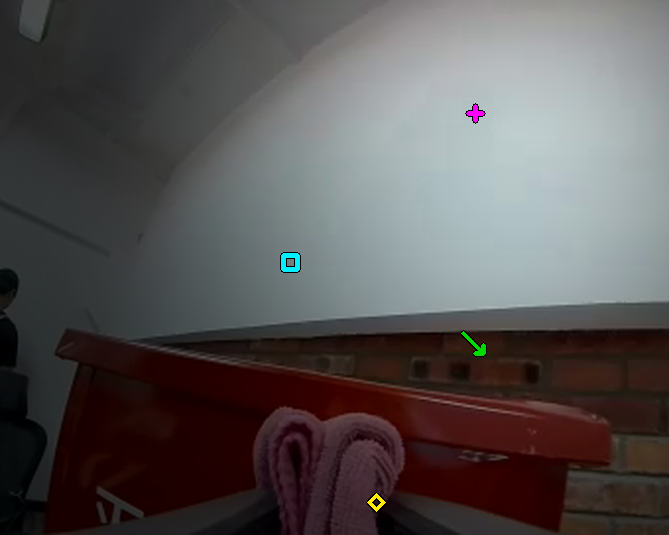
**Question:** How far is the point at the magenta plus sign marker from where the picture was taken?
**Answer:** 58.0cm

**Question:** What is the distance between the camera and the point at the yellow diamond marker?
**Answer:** 6.7cm

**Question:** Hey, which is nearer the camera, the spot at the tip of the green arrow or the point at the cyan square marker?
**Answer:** the spot at the tip of the green arrow

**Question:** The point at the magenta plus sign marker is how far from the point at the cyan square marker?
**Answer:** 52.0cm

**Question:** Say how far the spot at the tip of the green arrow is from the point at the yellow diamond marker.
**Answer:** 47.7cm

